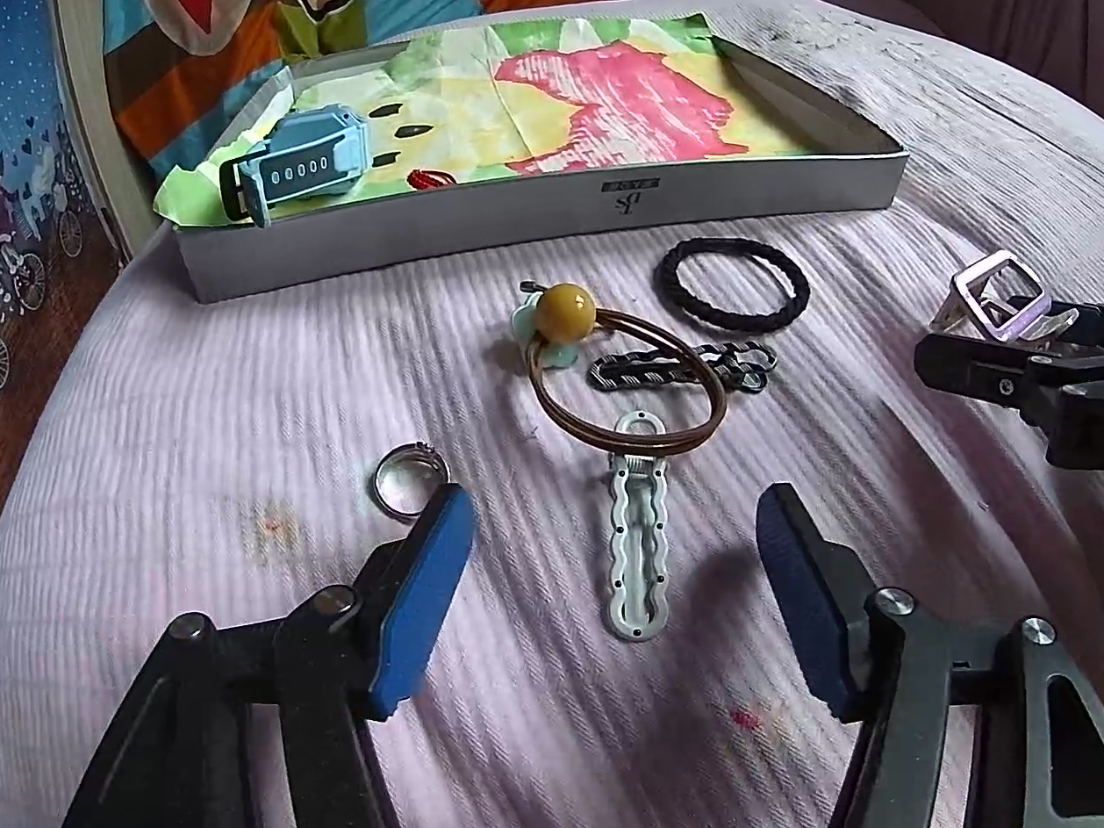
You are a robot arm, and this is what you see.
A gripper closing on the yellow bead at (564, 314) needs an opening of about 1.8 cm.
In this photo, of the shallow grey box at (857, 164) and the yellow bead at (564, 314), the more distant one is the shallow grey box.
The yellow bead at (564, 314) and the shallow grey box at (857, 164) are 16.8 cm apart.
